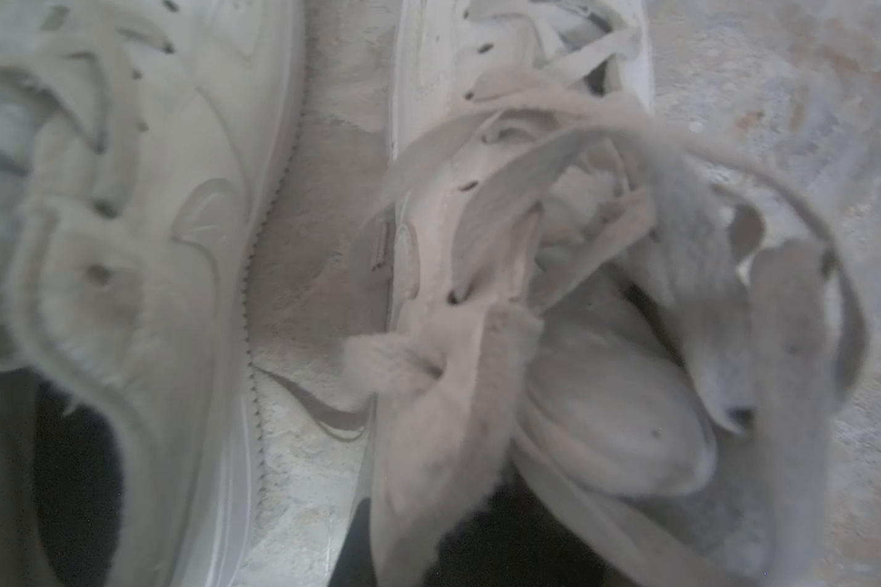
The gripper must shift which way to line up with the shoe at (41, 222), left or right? Left.
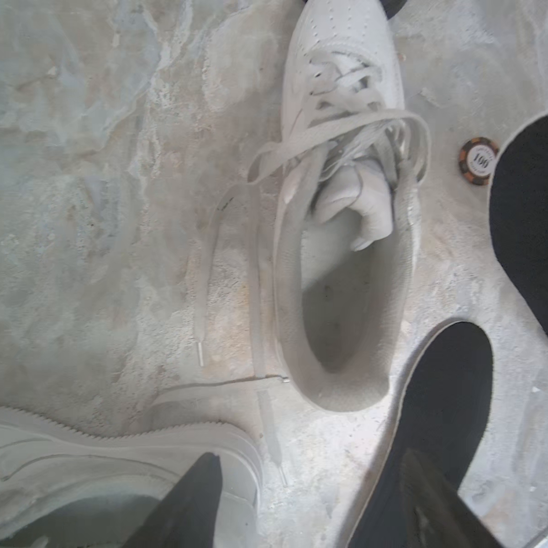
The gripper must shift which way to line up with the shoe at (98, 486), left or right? Left.
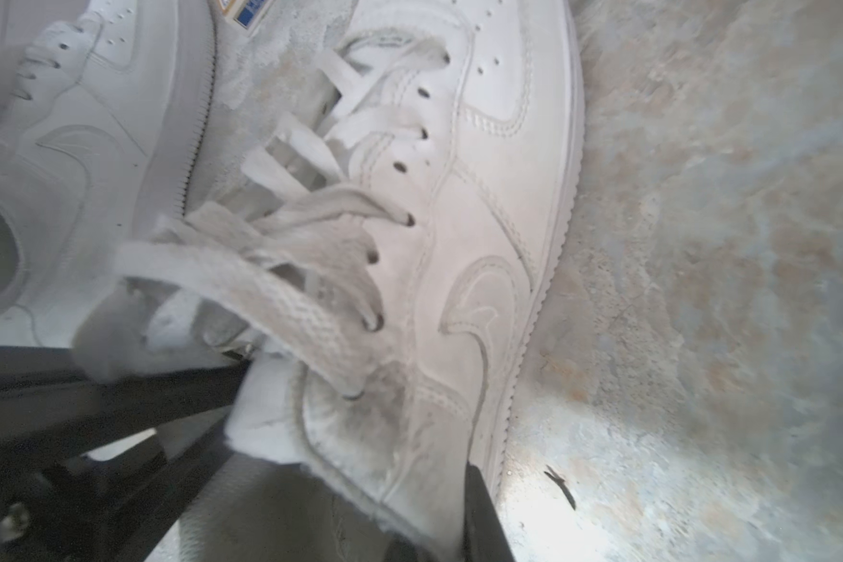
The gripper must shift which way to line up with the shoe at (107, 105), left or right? Left.
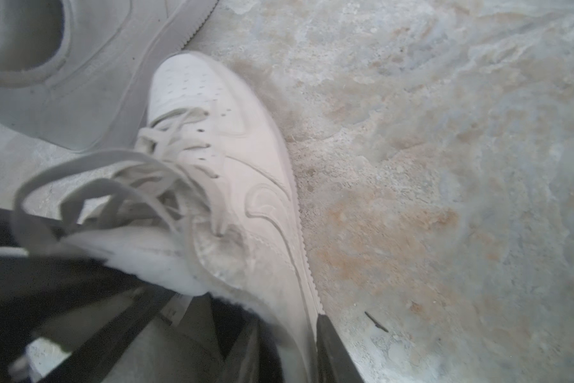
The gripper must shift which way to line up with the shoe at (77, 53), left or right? Left.
